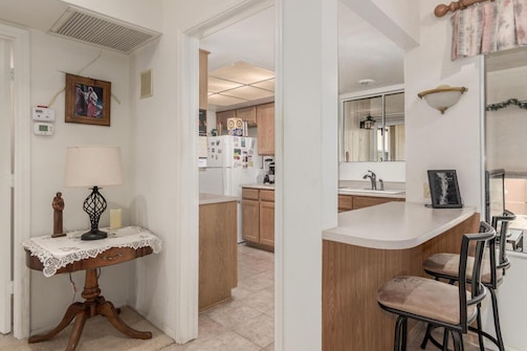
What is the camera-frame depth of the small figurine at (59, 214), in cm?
222.1
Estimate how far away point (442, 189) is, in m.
2.133
